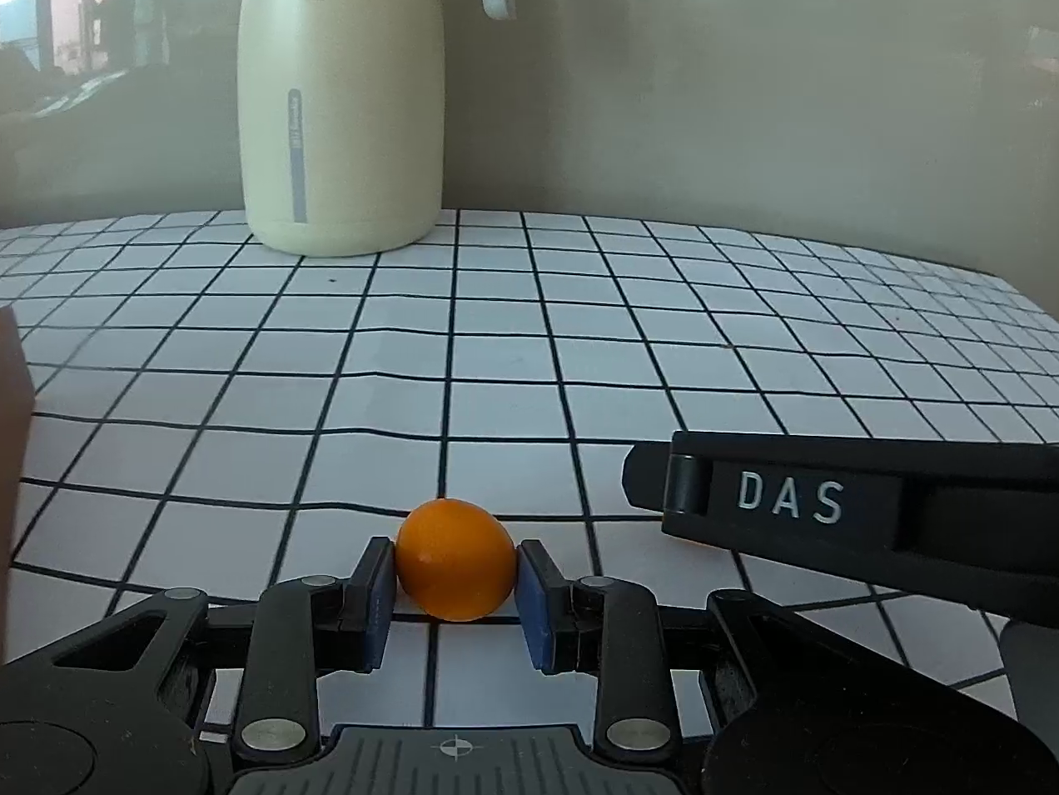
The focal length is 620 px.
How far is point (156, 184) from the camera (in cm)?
47.4
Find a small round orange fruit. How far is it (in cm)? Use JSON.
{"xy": [454, 557], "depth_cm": 13.8}
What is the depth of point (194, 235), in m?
0.404
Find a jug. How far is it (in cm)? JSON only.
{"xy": [339, 11], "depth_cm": 28.9}
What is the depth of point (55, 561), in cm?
16.6
